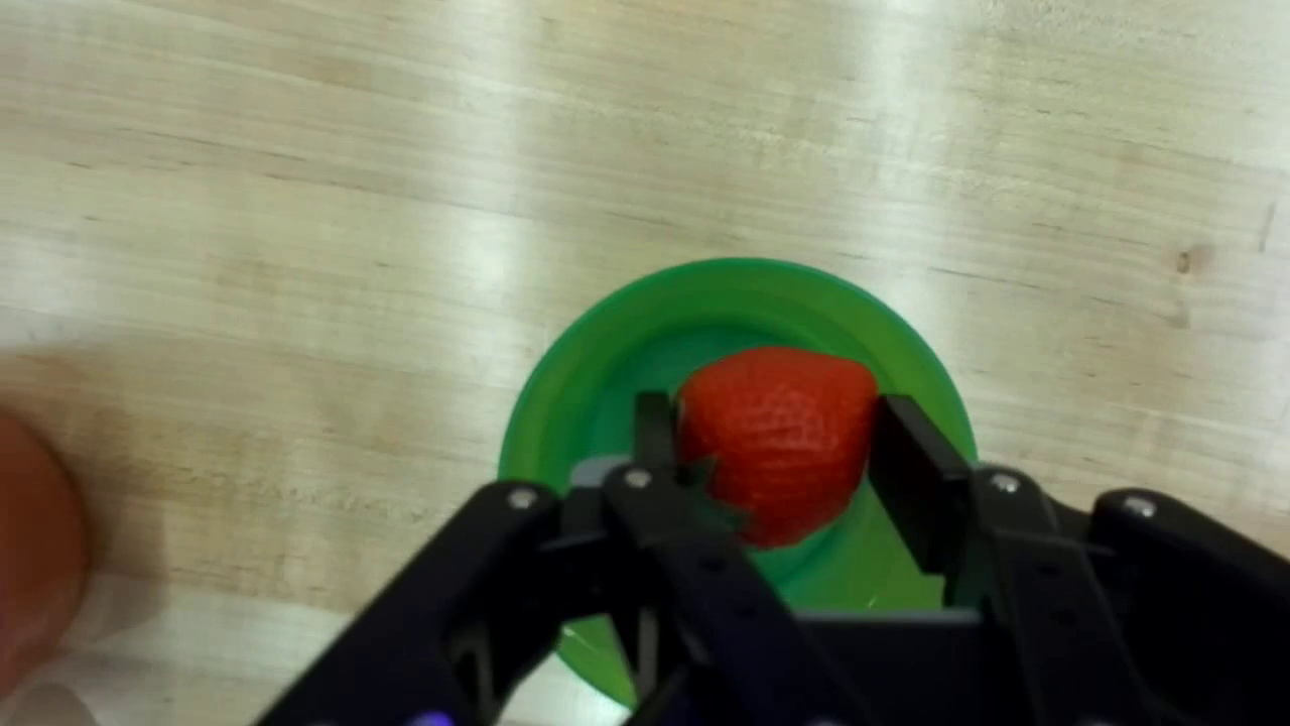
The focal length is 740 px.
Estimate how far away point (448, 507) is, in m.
0.232
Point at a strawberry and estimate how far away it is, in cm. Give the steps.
Position in the image: (777, 404)
Opposite edges: (750, 543), (787, 347)
Apparent span = √((787 − 750)² + (543 − 347)²) = 199 px
Actual span ≈ 4.4 cm
Distance from the camera = focal length × actual span ÷ apparent span = 740 × 4.4 ÷ 199 = 16.4 cm
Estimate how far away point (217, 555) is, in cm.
23.3
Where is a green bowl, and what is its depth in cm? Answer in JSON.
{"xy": [710, 309], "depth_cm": 19.7}
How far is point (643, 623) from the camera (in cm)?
10.4
